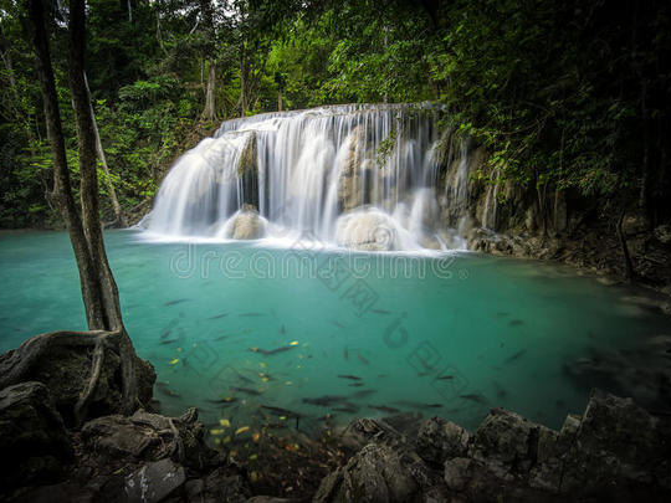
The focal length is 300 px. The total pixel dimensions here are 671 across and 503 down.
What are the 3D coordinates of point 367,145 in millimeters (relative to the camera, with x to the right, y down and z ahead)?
(1301, -4462, 12843)

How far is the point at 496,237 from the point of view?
36.1 ft

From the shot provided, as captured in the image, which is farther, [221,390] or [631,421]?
[221,390]

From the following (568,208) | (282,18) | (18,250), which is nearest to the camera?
(282,18)

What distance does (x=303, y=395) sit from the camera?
3.34 m

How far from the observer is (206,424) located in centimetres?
277

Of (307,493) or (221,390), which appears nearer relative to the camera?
(307,493)

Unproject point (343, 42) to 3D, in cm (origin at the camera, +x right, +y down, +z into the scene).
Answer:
(13, -367, 532)

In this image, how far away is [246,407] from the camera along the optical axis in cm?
301

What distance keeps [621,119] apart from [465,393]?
4.56m

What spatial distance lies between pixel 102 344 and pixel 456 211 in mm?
11785

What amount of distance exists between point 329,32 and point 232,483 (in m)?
6.39

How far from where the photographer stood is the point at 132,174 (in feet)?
54.7

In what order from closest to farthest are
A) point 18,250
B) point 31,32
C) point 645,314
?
1. point 31,32
2. point 645,314
3. point 18,250

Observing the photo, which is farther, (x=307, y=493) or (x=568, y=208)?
(x=568, y=208)

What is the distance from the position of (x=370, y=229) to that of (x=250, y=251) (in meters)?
4.64

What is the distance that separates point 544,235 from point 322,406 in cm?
971

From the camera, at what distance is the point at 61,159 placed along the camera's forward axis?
102 inches

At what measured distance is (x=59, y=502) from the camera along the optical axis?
4.32 ft

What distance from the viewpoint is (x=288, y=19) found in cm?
400

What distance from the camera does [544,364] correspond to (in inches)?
168

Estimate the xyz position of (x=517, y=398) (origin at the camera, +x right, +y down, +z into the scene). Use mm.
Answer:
(2054, 1664, 3549)

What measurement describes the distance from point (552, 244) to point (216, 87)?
22.7 m
